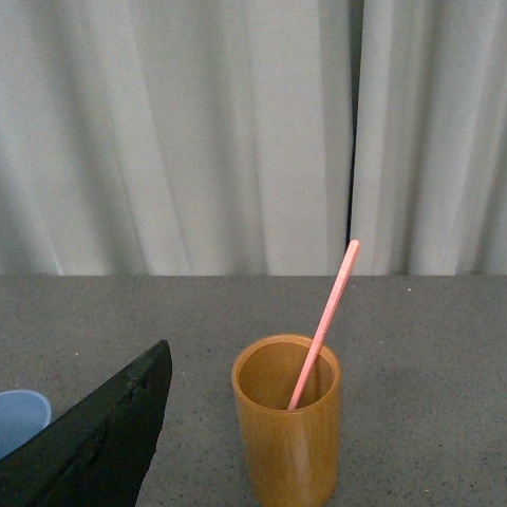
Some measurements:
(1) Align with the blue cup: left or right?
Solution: Left.
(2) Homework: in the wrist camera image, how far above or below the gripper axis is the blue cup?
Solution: Down by 199 millimeters.
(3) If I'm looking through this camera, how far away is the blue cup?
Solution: 321 millimeters.
